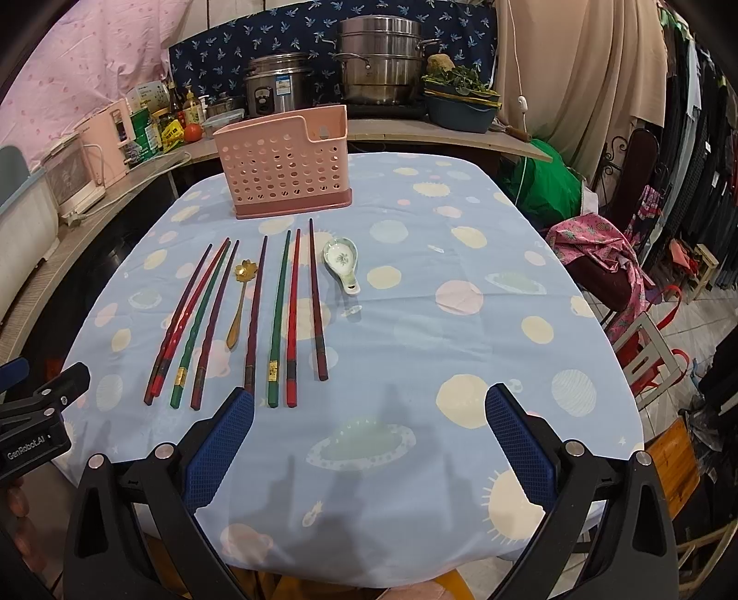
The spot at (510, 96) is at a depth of 31.7 inches.
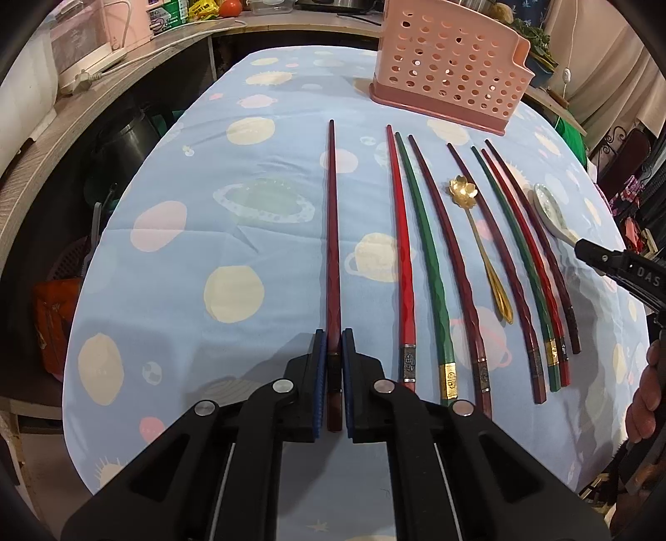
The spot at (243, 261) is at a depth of 5.6 inches.
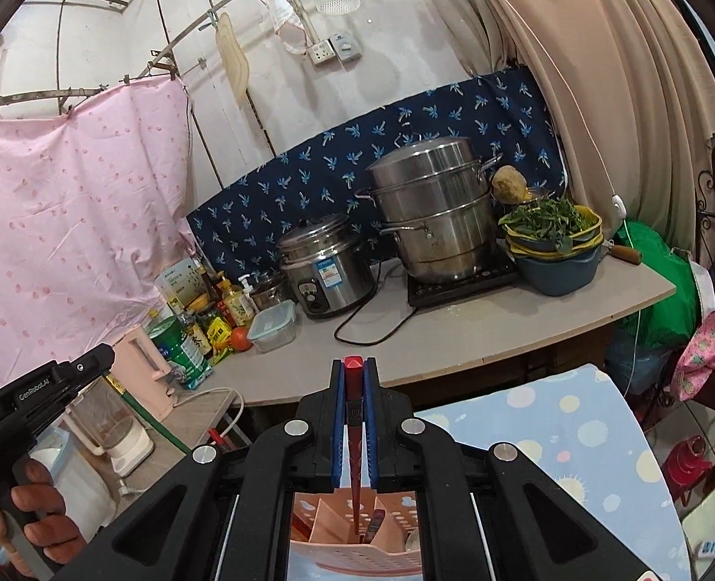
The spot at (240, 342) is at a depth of 34.2 inches.
